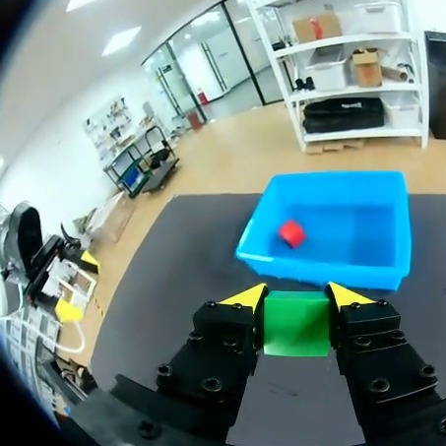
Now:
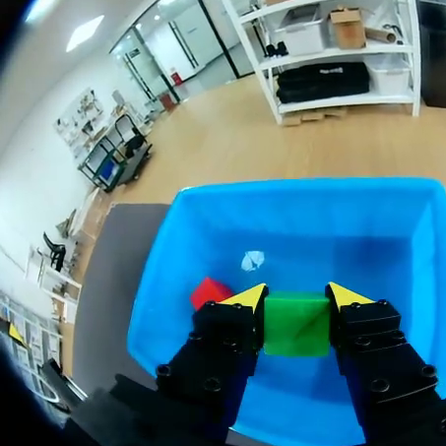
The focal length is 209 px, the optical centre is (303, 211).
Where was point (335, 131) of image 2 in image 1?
[352, 160]
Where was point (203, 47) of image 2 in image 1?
[232, 71]
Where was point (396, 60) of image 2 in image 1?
[408, 97]
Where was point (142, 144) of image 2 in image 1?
[168, 157]
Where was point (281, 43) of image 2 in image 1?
[308, 78]
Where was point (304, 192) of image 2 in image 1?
[347, 179]
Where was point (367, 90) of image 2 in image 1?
[382, 124]
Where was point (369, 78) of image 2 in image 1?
[384, 113]
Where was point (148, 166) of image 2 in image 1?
[174, 179]
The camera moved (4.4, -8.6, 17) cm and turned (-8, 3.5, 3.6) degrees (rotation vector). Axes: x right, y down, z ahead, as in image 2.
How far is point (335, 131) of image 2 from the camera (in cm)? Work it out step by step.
In image 1: (352, 160)
Lens distortion: too large to triangulate
Depth ≈ 138.8 cm
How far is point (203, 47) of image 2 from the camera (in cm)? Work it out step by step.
In image 1: (232, 71)
Lens distortion: too large to triangulate
Depth ≈ 228.8 cm
